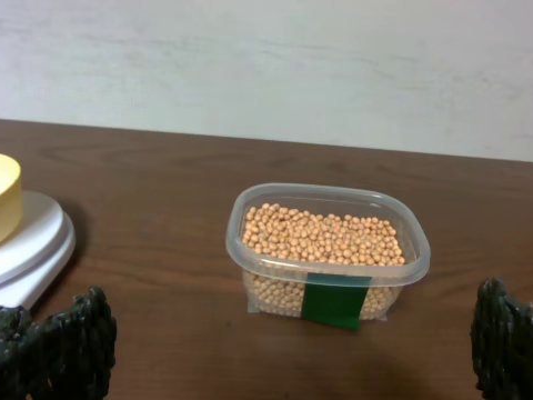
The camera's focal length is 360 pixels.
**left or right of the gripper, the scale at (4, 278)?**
left

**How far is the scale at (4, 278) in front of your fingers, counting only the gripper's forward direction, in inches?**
5.6

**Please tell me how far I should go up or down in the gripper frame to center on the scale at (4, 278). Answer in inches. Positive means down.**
3.7

